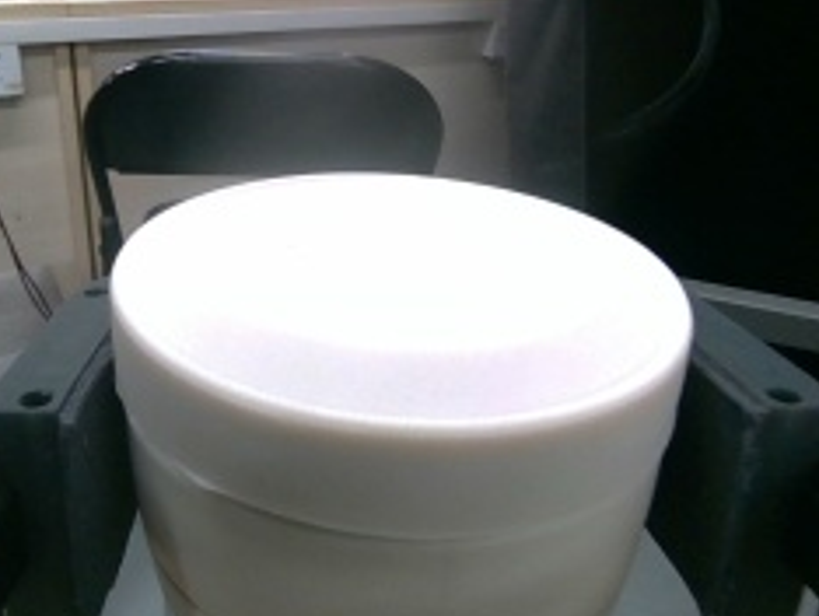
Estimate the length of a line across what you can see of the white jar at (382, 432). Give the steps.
Actual size ≈ 5.1 cm
Opposite edges: (131, 432), (670, 432)
Apparent size = 670 - 131 = 539 px
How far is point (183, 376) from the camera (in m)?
0.07
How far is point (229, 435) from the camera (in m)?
0.06
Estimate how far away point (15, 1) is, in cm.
131.3
